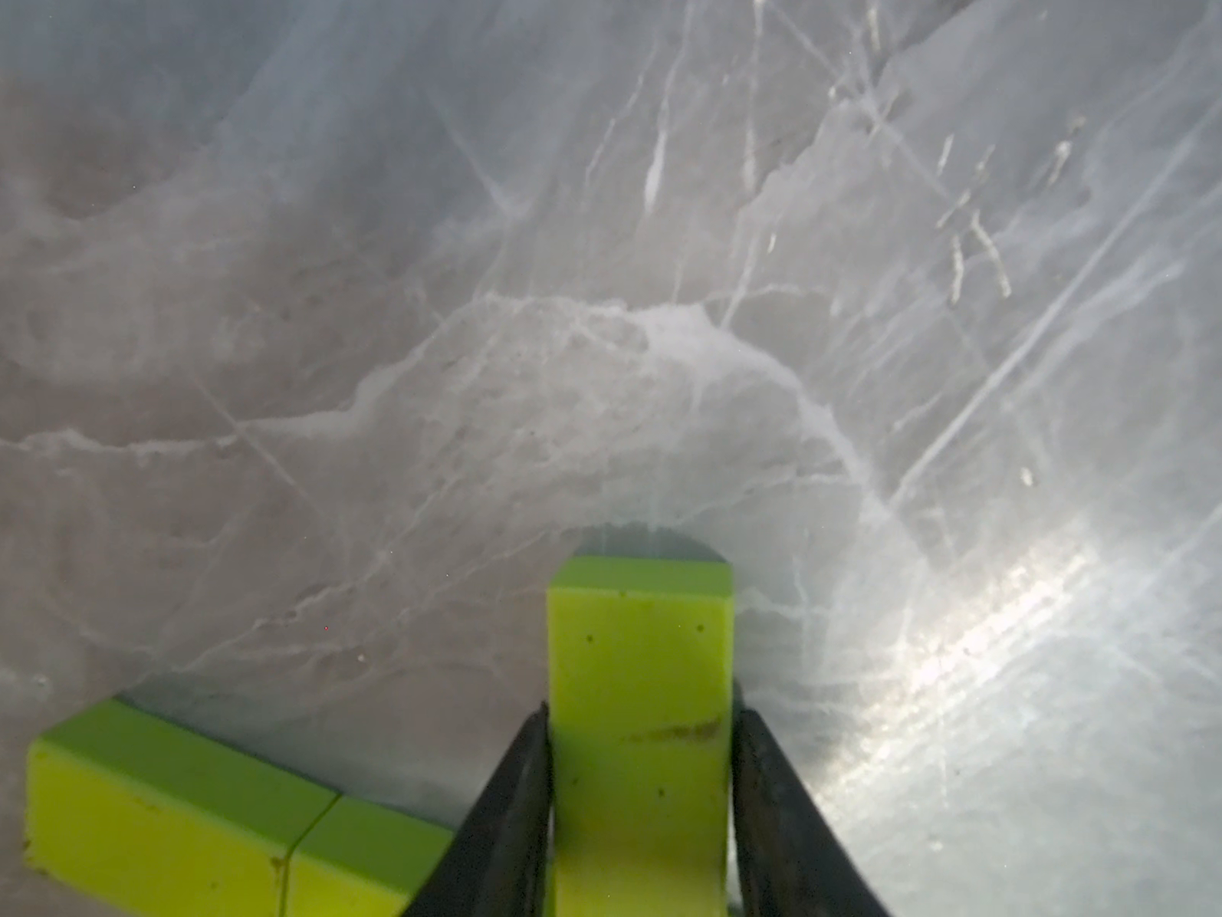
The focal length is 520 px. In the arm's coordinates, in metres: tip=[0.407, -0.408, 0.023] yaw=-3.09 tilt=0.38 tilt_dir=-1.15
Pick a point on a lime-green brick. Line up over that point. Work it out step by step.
Lime-green brick: pixel (638, 634)
Going straight down, the gripper lands at: (644, 740)
Offset right in the image ≈ 0.001 m
Offset up in the image ≈ 0.024 m
Image right, in the arm's axes = (cos(yaw), sin(yaw)) = (cos(-3.09), sin(-3.09)) = (-0.999, -0.052)
Image up, in the arm's axes = (-sin(yaw), cos(yaw)) = (0.052, -0.999)
Move = offset right × image right + offset up × image up = 0.001 × (-0.999, -0.052) + 0.024 × (0.052, -0.999) = (0.000, -0.024) m
Goal = tip + move = (0.407, -0.408) + (0.000, -0.024) = (0.407, -0.432) m
Length of the move = √(0.000² + (-0.024)²) = 0.024 m
Lined up before moving (within 0.02 m)? 0.024 ≥ 0.02, so no
